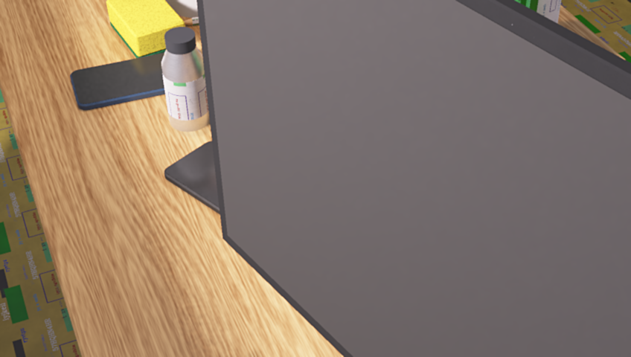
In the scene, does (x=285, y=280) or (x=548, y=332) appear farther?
(x=285, y=280)

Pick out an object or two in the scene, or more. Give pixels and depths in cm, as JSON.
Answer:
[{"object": "phone", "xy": [118, 82], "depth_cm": 106.0}]

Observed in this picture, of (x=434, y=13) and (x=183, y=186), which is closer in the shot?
(x=434, y=13)

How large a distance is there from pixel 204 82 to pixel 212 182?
112mm

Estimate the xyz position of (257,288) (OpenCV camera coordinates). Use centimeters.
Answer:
(-4.9, 9.4, 84.0)

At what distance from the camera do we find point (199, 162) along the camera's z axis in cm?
95.6

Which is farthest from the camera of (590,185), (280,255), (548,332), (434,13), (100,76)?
(100,76)

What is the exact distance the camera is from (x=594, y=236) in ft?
1.352

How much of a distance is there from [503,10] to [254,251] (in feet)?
1.191

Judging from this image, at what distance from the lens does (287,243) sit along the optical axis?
26.19 inches

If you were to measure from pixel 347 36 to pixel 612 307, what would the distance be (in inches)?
7.32

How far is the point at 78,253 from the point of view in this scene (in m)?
0.875

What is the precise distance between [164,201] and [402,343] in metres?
0.393

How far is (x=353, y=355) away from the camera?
657mm

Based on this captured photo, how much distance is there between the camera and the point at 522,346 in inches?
19.30

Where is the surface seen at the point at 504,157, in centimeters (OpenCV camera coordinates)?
(8.5, -0.9, 43.8)

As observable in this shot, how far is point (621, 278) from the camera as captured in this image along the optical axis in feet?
1.344

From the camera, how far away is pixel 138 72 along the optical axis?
107.4 cm
